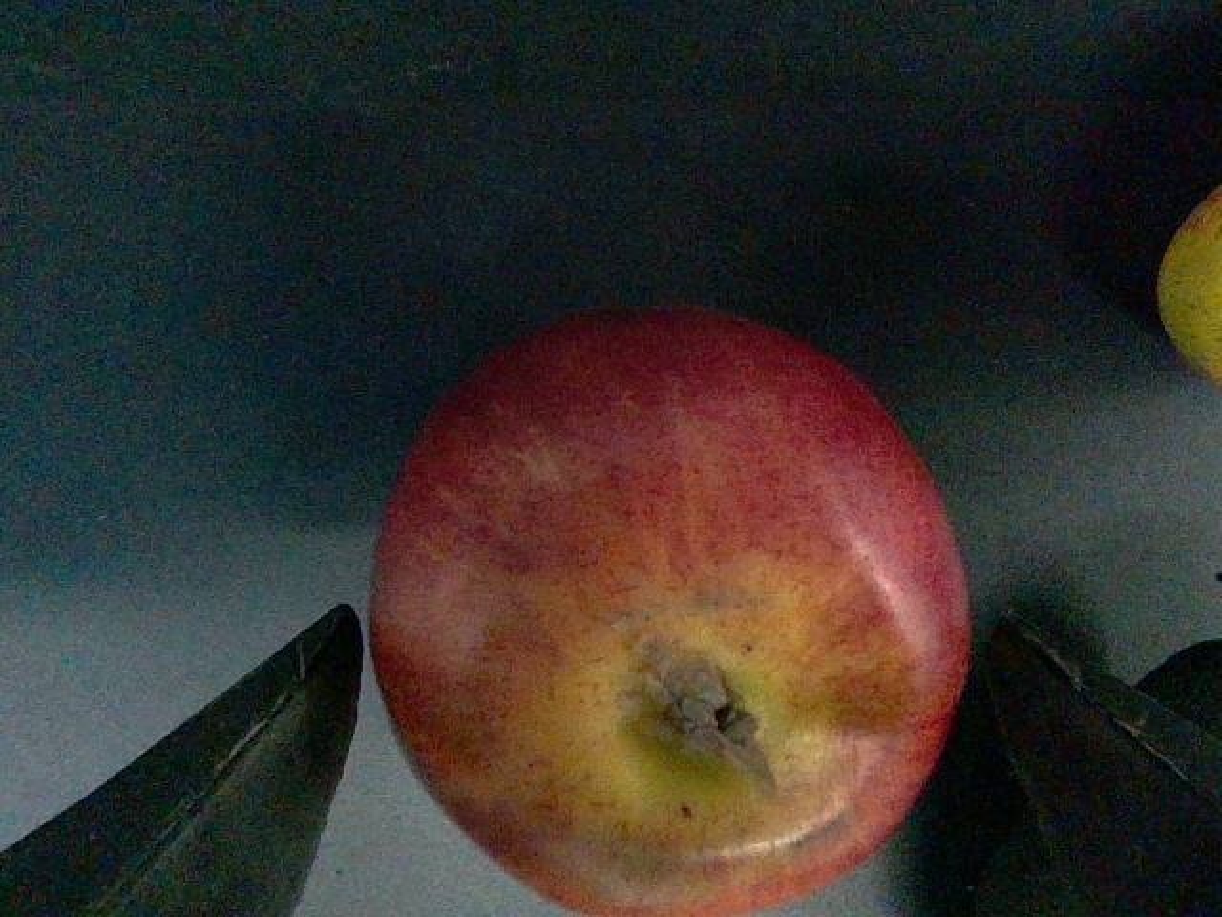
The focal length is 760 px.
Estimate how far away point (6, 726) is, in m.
0.132
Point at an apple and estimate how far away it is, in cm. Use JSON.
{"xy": [667, 614], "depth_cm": 7.0}
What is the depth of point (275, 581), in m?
0.134
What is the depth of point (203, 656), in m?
0.134
